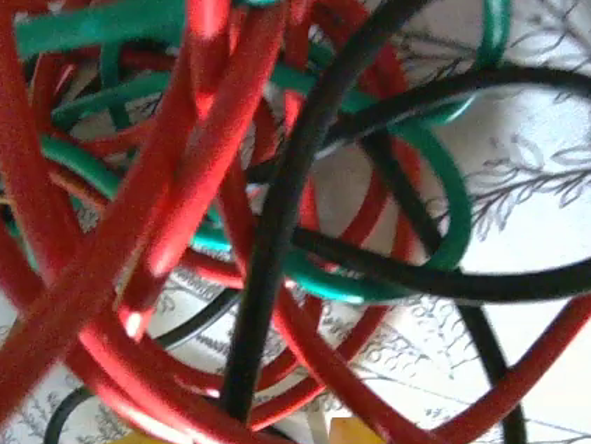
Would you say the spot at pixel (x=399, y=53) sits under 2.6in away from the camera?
No.
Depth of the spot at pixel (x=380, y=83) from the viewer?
3.1in.
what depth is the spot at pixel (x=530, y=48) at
3.1in.
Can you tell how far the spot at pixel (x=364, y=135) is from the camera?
2.9in.
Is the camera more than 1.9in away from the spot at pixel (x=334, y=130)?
Yes.
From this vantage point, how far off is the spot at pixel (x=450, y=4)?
3.2in.
